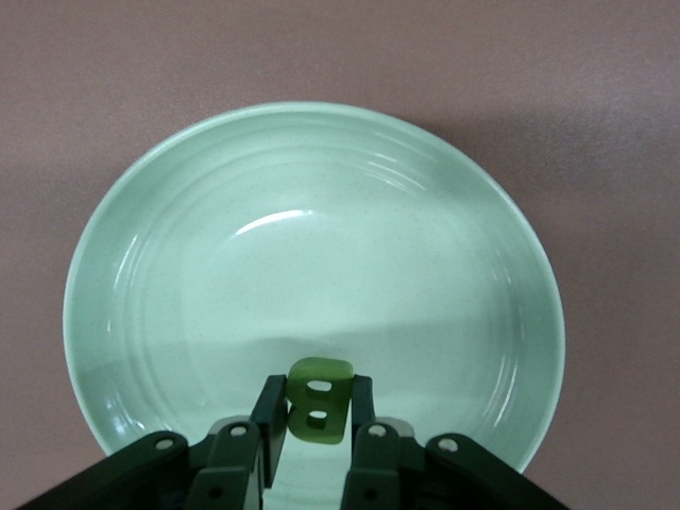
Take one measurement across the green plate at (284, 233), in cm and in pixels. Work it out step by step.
True span ≈ 18.5 cm
Opposite edges: (69, 271), (557, 292)
Apparent span = √((557 − 69)² + (292 − 271)²) = 488 px
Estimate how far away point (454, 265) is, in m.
0.172
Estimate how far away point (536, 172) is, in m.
0.168
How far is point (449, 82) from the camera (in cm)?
16.1
